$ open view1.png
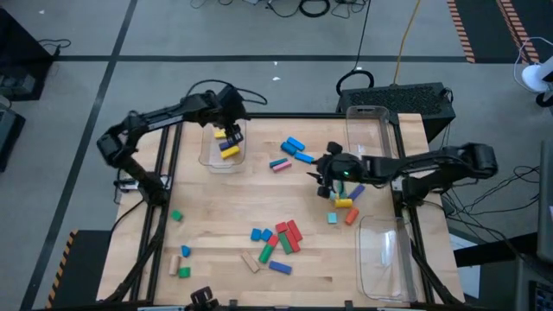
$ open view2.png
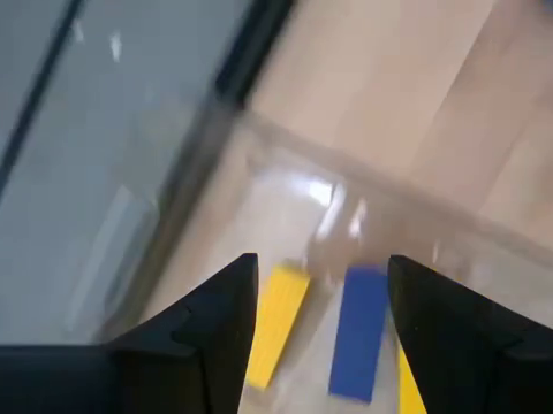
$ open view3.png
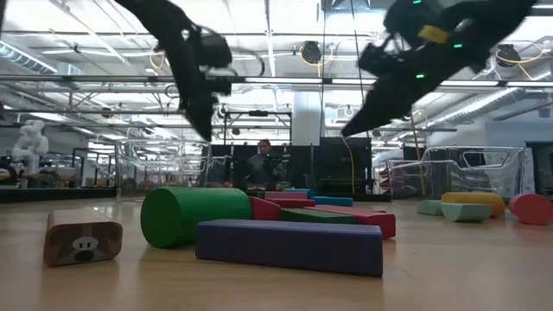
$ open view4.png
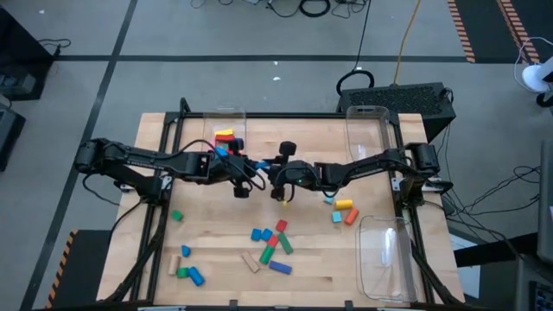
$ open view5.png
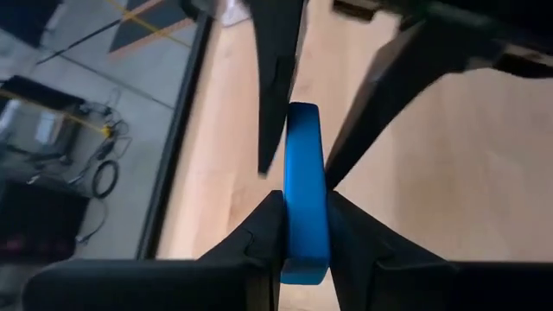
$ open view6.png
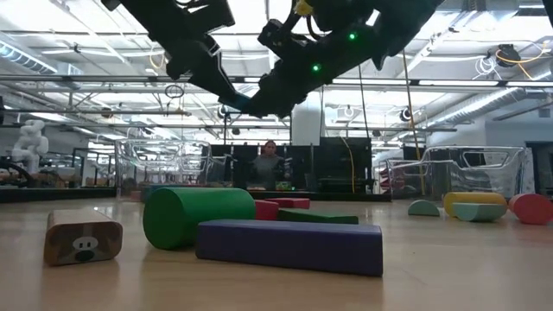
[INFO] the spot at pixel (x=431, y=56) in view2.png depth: 22.0 centimeters
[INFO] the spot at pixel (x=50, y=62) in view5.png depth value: 376.2 centimeters
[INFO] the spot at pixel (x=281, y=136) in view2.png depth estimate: 24.4 centimeters
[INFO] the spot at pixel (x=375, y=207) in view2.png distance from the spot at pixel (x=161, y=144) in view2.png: 17.7 centimeters
